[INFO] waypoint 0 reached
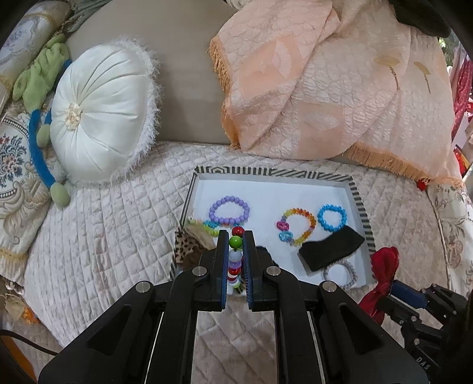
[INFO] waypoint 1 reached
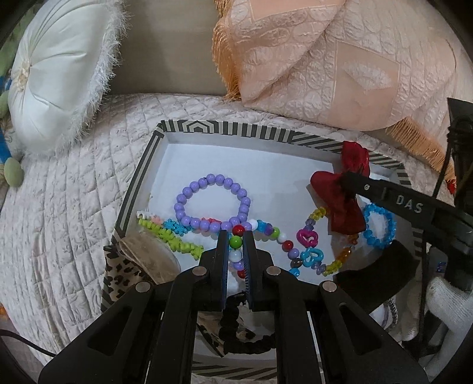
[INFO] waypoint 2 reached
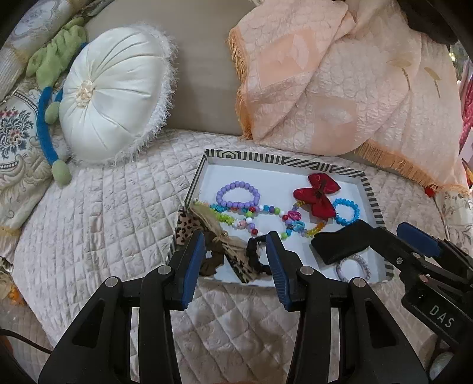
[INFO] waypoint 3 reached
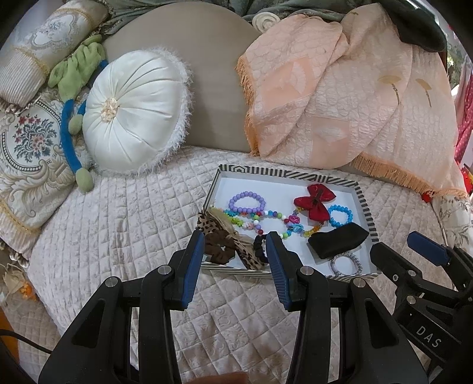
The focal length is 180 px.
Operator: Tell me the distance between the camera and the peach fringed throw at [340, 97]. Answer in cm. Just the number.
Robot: 33.9
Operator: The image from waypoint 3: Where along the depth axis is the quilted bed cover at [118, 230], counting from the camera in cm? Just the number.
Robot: 31.9
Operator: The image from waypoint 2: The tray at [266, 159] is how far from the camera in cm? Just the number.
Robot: 33.3
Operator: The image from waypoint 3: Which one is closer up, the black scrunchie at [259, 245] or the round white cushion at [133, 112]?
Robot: black scrunchie
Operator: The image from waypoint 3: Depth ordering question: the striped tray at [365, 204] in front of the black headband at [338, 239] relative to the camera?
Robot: no
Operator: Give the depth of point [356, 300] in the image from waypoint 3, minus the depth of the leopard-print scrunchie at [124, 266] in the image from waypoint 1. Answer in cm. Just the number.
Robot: -6.5
